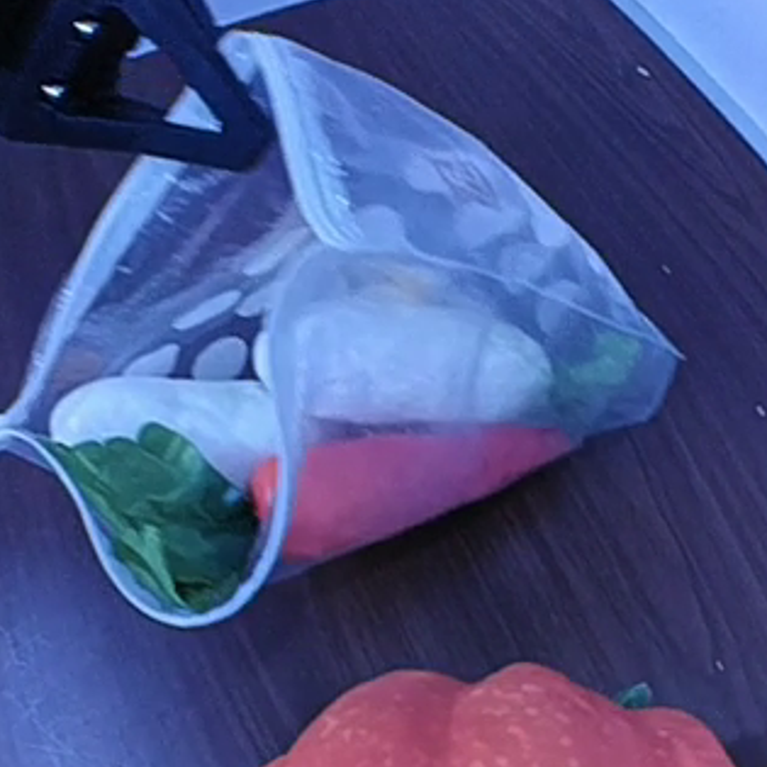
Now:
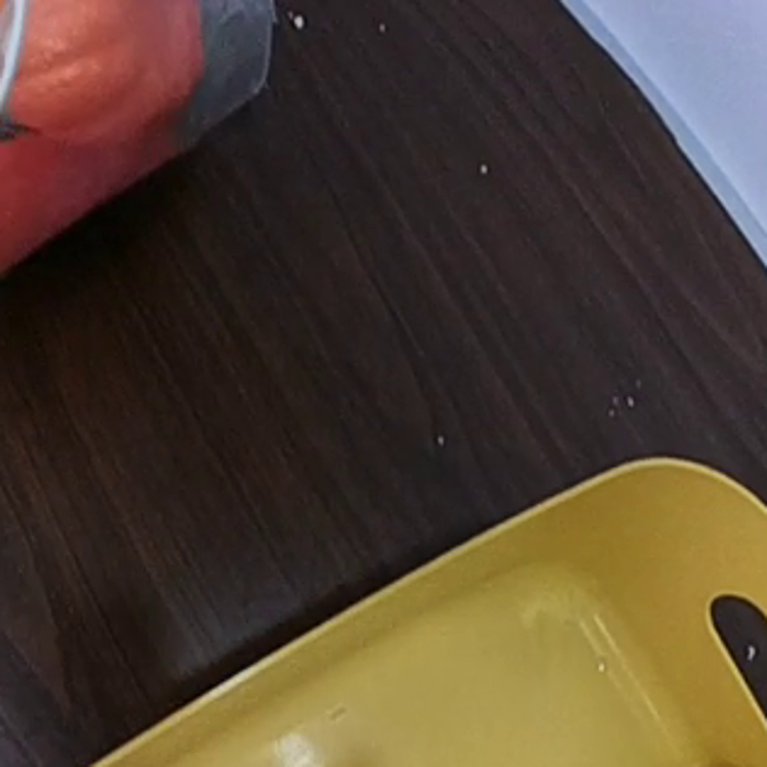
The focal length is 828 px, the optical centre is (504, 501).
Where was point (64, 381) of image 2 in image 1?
[400, 599]
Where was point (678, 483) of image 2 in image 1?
out of view
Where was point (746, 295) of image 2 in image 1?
out of view
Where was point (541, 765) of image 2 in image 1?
out of view
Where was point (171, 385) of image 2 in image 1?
[493, 610]
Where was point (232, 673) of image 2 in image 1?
out of view
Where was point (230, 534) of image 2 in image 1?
hidden
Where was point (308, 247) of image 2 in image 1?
[610, 488]
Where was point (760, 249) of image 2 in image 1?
out of view
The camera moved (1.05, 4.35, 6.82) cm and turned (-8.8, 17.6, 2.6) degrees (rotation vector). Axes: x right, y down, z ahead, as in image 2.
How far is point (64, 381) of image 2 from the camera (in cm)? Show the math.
Same point in image 1: (400, 599)
Lens distortion: too large to triangulate
Estimated depth ~ 31.0 cm
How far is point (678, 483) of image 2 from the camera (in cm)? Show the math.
Same point in image 1: out of view, so can't triangulate
Estimated depth ~ 26.5 cm
